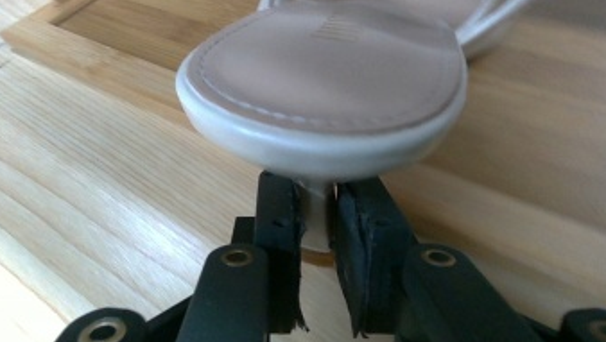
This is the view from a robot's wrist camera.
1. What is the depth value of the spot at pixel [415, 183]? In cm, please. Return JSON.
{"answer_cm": 12.6}
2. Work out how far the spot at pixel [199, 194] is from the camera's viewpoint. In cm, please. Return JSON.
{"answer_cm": 14.4}
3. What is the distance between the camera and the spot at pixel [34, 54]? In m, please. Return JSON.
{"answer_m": 0.203}
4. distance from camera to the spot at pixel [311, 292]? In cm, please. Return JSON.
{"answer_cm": 11.3}
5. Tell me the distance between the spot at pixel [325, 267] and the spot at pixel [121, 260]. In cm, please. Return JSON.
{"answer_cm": 7.3}
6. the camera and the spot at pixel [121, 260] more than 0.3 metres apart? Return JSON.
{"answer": false}
